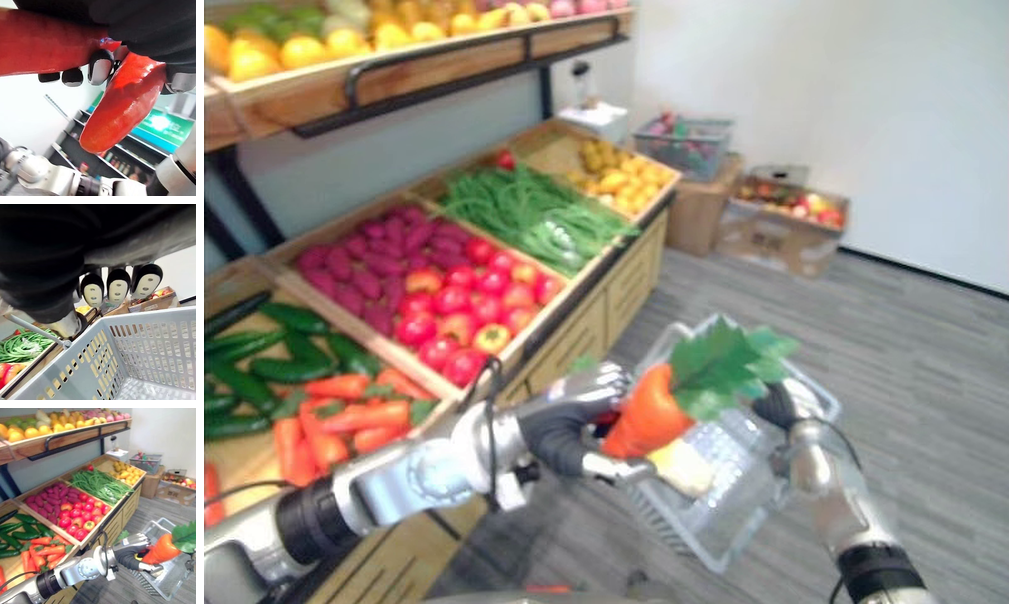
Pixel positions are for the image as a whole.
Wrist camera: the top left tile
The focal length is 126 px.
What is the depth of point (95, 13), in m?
0.058
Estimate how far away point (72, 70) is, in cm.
10.2
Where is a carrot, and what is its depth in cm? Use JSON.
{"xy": [124, 110], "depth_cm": 8.9}
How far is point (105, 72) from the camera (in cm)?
10.2
